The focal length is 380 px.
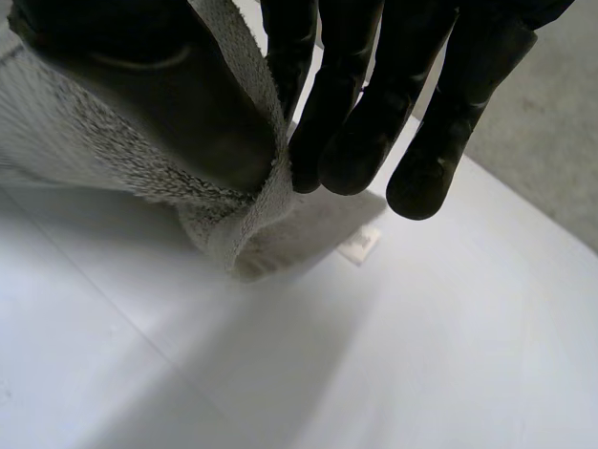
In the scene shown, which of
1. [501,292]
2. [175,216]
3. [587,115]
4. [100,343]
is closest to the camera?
[100,343]

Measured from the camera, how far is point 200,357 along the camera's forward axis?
19.7 centimetres

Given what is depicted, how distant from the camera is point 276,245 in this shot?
0.273 m

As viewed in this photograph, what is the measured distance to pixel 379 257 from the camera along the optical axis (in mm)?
314

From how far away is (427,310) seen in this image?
298 millimetres

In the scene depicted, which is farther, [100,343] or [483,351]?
[483,351]

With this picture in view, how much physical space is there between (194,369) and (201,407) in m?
0.019

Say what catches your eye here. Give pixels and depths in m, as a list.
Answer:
- small white tag (357, 245): 0.316 m

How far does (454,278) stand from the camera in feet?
1.117

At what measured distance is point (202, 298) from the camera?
221 mm

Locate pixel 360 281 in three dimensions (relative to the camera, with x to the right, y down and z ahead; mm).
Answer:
(47, 43, 287)

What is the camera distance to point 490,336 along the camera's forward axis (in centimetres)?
31.0

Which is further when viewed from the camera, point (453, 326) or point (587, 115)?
point (587, 115)

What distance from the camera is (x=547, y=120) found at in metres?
0.520

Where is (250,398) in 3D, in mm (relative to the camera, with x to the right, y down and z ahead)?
(-25, 90, 194)

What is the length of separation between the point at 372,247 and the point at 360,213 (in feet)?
0.113

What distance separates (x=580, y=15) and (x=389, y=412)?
1.725ft

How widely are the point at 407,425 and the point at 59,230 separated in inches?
9.15
